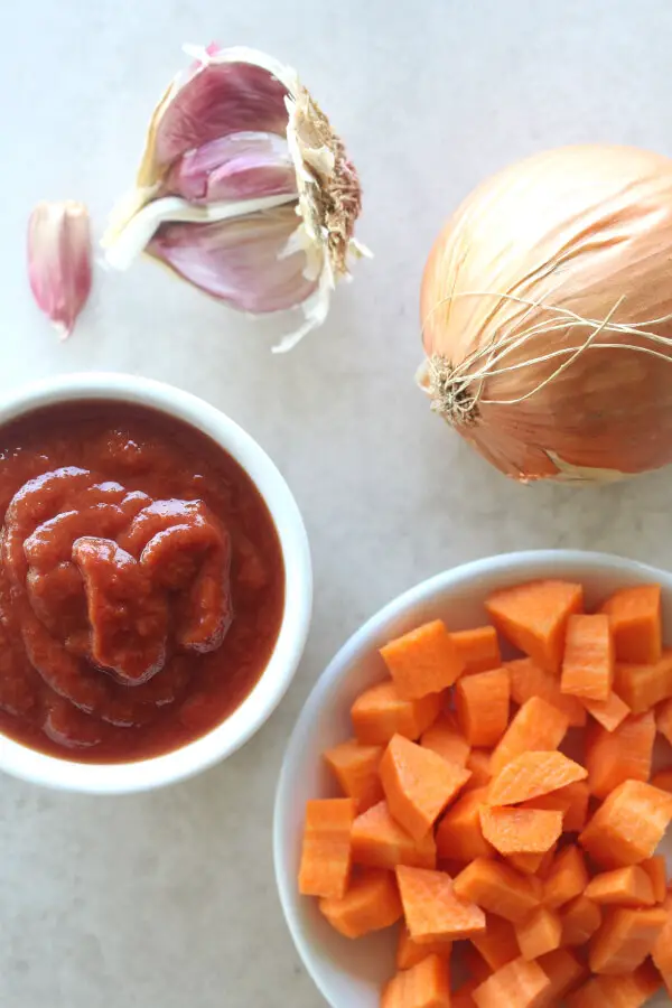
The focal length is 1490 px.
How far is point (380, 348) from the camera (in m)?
0.280
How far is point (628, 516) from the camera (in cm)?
28.0
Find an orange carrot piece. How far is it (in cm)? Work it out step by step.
Pixel: (418, 784)
Endpoints: (402, 736), (430, 829)
Span in pixels = √((430 - 402)² + (829 - 736)²) = 97 px
True span ≈ 1.7 cm
Depth = focal length · true span / span in pixels = 1490 · 1.7 / 97 = 26.1 cm
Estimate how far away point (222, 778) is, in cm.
28.0
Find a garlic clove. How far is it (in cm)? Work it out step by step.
Pixel: (241, 260)
Endpoints: (151, 242), (317, 280)
Span in pixels = √((317 - 151)² + (280 - 242)²) = 170 px
True span ≈ 3.0 cm
Depth = focal length · true span / span in pixels = 1490 · 3.0 / 170 = 26.3 cm
